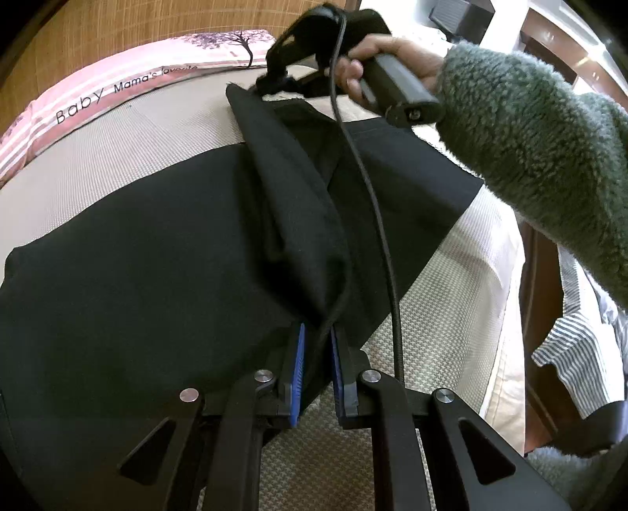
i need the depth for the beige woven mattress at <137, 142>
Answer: 19.7 cm.
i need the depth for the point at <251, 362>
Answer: 11.7 cm.
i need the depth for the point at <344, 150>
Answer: 22.8 cm.
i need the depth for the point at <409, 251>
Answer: 17.9 cm.
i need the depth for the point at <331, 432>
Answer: 10.7 cm.
